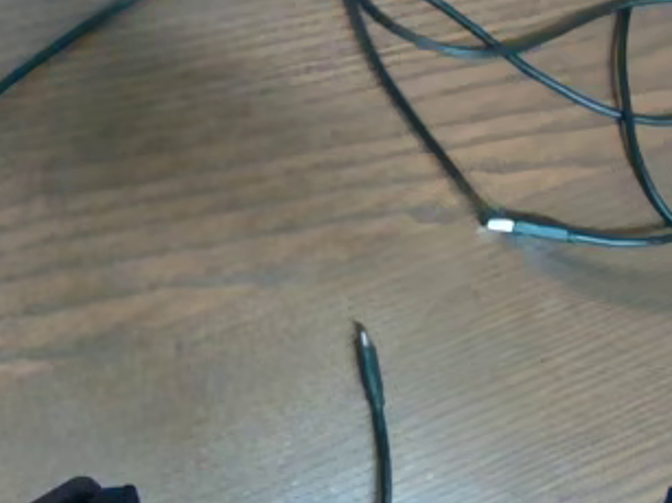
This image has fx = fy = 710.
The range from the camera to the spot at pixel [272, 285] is 32.1 cm.
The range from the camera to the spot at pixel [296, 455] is 30.4 cm.
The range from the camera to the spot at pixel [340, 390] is 31.3 cm.
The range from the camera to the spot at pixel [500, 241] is 34.0 cm.
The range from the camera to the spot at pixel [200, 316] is 31.4 cm.
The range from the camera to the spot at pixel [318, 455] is 30.5 cm.
